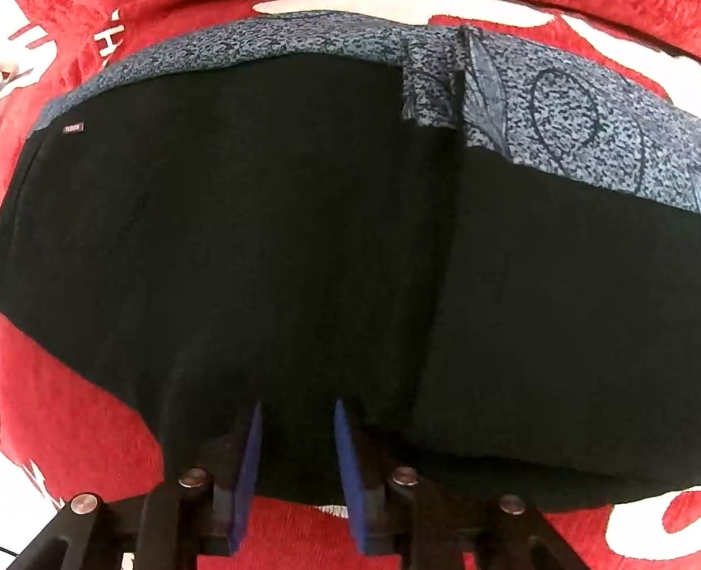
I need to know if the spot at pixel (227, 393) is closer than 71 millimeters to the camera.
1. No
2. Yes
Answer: 1.
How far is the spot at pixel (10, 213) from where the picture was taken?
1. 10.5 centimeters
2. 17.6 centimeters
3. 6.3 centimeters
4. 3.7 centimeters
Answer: 2.
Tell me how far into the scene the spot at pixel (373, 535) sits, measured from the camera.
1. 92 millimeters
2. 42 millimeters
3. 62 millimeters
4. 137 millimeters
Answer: 3.
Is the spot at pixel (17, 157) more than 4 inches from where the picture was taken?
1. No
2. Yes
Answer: 2.
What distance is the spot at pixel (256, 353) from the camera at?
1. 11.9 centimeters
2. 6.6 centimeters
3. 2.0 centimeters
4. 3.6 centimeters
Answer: 1.
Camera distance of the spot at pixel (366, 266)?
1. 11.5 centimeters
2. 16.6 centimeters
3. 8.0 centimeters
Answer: 1.
